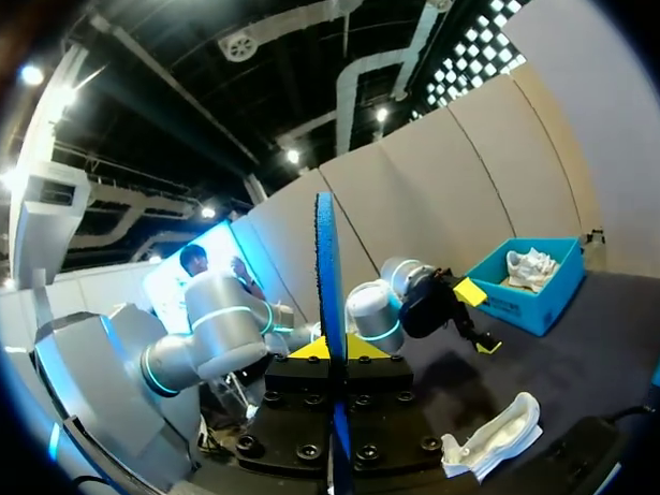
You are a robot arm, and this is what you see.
What is the depth value of the spot at pixel (380, 243)? Roughly is fine. 2.0 meters.
Compared with the spot at pixel (304, 201), is the spot at pixel (376, 128) closer to the camera? No.
In the actual world, the spot at pixel (376, 128) is how far from the spot at pixel (149, 203)? Roughly is fine. 6.0 meters.
Distance of the spot at pixel (149, 203) from the lens? Roughly is fine. 4.0 meters.
Which would the camera see as farther away: the spot at pixel (332, 137) or the spot at pixel (441, 130)? The spot at pixel (332, 137).
How much distance separates the camera from the spot at pixel (413, 77)? Roughly is fine. 4.2 meters.
In the actual world, the spot at pixel (413, 77) is how far from the spot at pixel (332, 137)? Roughly is fine. 2.8 meters.
